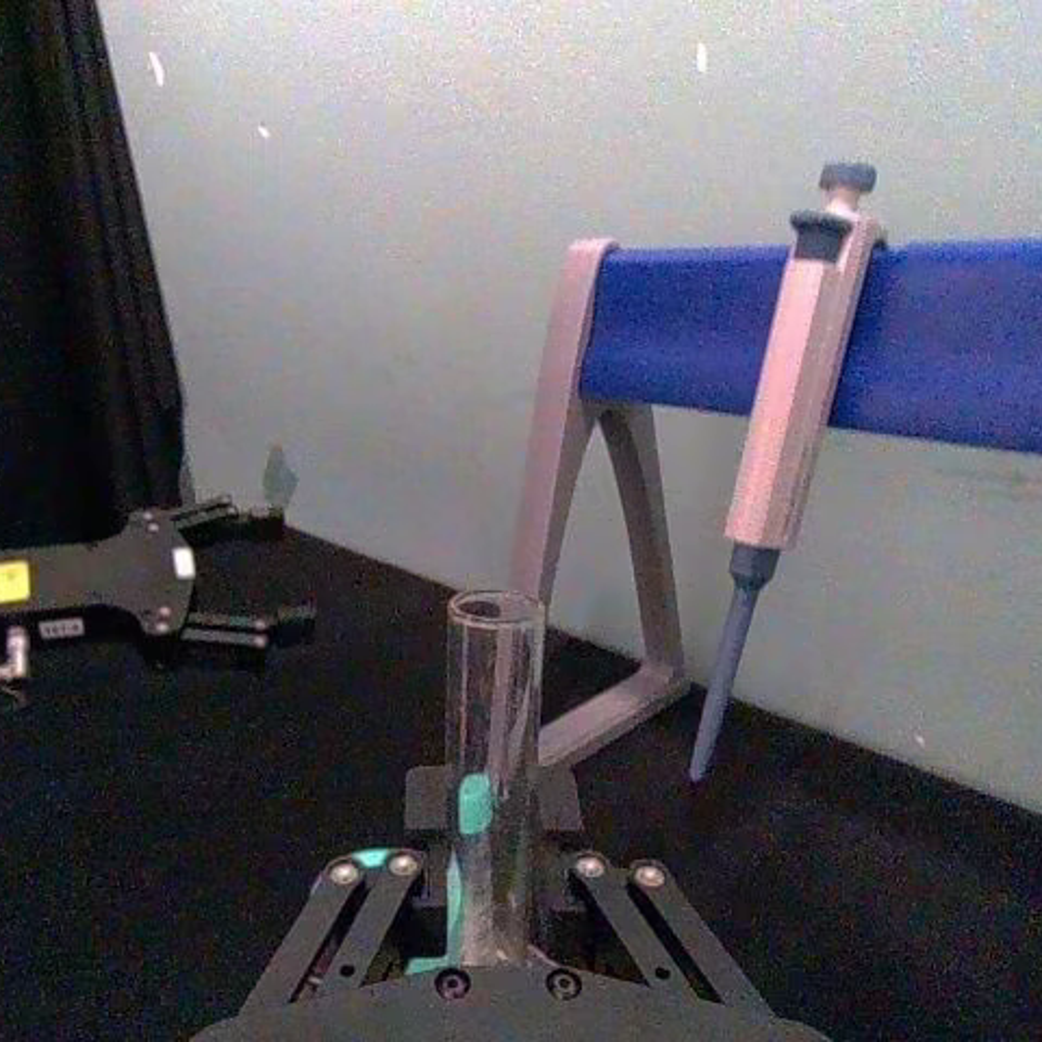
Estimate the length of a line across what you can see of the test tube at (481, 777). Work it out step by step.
Actual size ~ 1.4 cm
Edge pixels: (449, 777), (534, 779)
Size in pixels = sqrt((534 - 449)**2 + (779 - 777)**2) = 85 px
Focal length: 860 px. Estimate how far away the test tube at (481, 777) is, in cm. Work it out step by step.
Depth = focal length * actual size / size in pixels = 860 * 1.4 / 85 = 14.2 cm
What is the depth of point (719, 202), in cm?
46.5
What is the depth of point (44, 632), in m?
0.378
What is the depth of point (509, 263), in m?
0.588
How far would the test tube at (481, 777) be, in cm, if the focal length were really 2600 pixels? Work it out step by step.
Depth = focal length * actual size / size in pixels = 2600 * 1.4 / 85 = 42.8 cm
